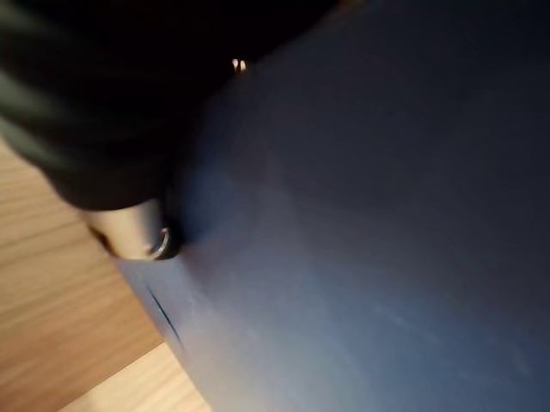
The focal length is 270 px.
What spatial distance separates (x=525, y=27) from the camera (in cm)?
2.8

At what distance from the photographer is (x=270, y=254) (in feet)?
0.234

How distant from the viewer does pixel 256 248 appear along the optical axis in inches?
2.93

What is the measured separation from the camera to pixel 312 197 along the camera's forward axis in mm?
55

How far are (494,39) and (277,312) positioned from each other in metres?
0.072

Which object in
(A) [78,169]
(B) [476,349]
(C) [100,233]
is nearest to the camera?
(B) [476,349]

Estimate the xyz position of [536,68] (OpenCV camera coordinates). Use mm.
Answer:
(30, -16, 29)

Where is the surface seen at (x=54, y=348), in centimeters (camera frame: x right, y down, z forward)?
(-24.8, 15.5, 32.5)

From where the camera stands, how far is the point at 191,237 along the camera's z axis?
97mm

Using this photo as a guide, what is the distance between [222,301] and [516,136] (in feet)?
0.300

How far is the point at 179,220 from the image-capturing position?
9.8 cm

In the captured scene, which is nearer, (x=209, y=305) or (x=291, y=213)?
(x=291, y=213)

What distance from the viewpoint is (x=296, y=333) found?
7.7 centimetres

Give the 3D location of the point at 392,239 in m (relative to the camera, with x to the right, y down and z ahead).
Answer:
(0.023, 0.003, 0.047)

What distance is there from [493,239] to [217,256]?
7.1cm

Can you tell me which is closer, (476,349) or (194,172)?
(476,349)

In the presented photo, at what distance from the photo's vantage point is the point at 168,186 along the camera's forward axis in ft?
0.306

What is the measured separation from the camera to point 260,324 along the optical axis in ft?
0.289

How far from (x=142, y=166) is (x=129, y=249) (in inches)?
1.45

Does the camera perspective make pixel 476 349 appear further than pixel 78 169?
No

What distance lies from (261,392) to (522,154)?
0.113 m

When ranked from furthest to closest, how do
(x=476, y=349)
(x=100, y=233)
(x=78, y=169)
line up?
1. (x=100, y=233)
2. (x=78, y=169)
3. (x=476, y=349)

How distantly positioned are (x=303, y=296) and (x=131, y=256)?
64 millimetres
